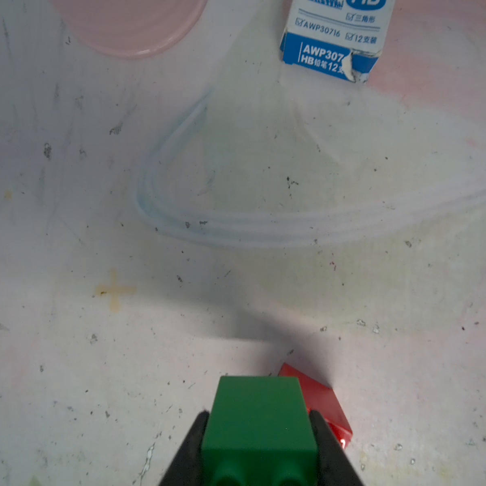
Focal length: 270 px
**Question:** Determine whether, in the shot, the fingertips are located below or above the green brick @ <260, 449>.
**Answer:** The fingertips appear above the green brick @ <260, 449> in the shot.

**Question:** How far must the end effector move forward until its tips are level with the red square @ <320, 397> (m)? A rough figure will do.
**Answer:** It's 0.03 meters.

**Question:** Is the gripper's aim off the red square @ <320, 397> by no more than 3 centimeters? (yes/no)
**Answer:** no

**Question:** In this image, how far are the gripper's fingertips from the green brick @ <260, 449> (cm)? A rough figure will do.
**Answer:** 3 centimeters, roughly.

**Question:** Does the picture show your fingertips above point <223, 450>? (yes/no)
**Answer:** Yes.

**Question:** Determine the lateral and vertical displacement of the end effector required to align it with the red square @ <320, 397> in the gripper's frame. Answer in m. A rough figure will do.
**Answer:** Shift 0.03 meters to the right and 0.04 meters down.

